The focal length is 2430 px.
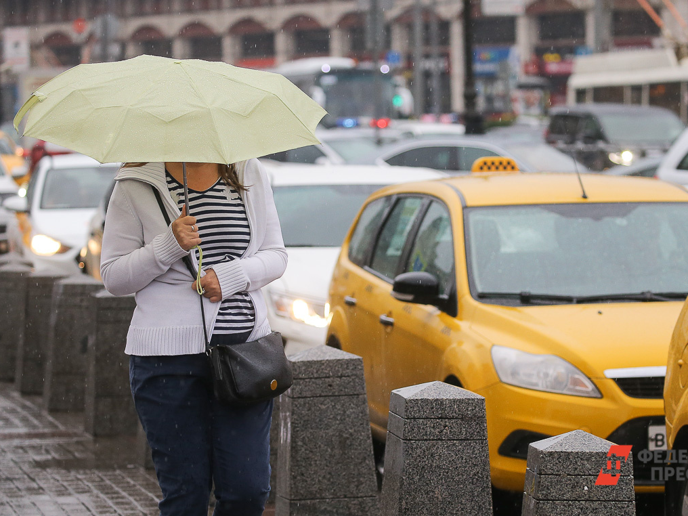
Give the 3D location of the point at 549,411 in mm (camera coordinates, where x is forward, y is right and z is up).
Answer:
(10080, 851, -635)

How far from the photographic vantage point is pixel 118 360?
1443cm

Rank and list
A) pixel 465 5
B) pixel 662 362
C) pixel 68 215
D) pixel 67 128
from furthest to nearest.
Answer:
1. pixel 465 5
2. pixel 68 215
3. pixel 662 362
4. pixel 67 128

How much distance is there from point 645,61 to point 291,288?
1634 inches

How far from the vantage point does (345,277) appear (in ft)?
47.0

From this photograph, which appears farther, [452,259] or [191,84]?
[452,259]

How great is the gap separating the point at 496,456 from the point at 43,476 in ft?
11.0

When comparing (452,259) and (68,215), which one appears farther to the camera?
(68,215)

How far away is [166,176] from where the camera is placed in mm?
7628

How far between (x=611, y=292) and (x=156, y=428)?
4.46 meters

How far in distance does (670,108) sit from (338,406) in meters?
45.7

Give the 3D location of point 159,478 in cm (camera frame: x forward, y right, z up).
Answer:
(772, -59, -70)

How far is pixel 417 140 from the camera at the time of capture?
1370 inches

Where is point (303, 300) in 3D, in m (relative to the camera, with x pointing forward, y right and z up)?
(16.03, -0.27, -0.28)

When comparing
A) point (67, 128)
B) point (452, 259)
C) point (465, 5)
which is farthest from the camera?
point (465, 5)

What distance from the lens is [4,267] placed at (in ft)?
62.4

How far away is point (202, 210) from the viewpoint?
297 inches

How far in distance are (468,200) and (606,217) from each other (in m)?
0.71

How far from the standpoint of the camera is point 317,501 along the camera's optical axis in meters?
9.83

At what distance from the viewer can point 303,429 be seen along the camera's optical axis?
32.2 ft

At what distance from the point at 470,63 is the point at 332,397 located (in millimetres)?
33712

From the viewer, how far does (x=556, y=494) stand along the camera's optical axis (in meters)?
7.54

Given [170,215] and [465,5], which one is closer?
[170,215]
